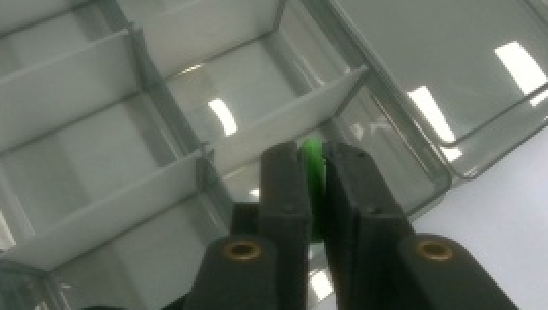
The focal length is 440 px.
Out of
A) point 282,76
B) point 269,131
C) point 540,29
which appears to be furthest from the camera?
point 540,29

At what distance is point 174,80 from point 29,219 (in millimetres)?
75

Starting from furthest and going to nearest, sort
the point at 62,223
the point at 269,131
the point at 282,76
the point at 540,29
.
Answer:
the point at 540,29, the point at 282,76, the point at 269,131, the point at 62,223

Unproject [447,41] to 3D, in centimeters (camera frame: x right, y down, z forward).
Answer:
(8.2, -5.4, 20.9)

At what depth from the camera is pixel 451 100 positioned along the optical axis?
7.79 inches

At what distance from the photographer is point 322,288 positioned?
0.544 feet

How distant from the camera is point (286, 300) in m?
0.07

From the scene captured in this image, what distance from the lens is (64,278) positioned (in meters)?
0.15

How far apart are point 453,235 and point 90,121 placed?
0.499 ft

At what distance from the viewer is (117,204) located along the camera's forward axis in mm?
130

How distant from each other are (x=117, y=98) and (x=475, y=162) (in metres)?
0.15

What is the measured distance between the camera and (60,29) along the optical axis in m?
0.18

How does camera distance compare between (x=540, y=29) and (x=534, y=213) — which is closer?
(x=534, y=213)

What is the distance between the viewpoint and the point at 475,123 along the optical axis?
19.6cm

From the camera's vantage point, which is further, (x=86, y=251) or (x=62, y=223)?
(x=86, y=251)

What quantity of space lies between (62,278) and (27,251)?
0.04 meters

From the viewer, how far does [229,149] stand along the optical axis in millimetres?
144

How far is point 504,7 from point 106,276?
8.64 inches

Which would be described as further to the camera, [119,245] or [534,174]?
[534,174]

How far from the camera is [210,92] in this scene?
0.602 ft

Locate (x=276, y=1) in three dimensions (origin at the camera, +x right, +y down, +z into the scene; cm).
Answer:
(0.1, -6.1, 17.5)

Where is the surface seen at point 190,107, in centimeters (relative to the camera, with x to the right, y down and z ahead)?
(-3.4, -1.9, 18.0)

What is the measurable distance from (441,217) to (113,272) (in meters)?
0.13
